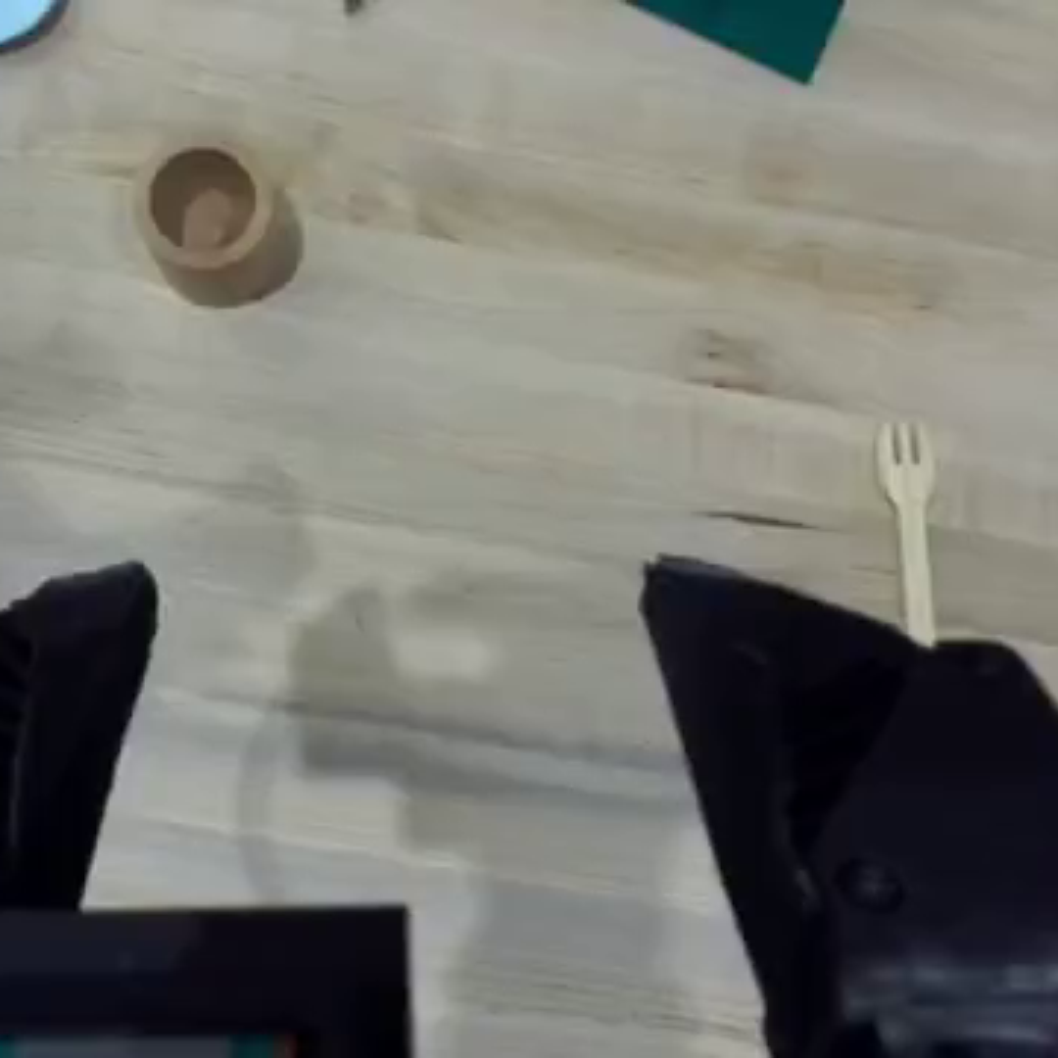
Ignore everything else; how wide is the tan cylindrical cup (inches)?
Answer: 2.3 inches
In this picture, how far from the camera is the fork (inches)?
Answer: 19.6 inches
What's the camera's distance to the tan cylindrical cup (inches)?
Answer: 18.4 inches
